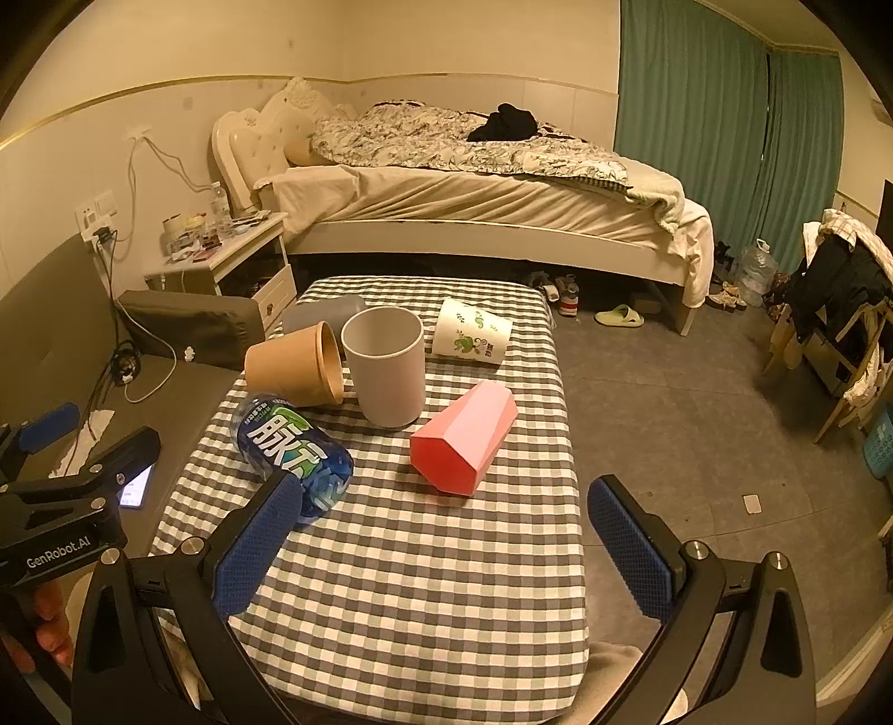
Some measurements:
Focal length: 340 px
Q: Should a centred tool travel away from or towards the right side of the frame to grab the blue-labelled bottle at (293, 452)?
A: Away from.
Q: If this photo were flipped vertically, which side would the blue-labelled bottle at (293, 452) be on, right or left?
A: Left.
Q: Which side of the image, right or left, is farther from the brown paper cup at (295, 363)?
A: Right.
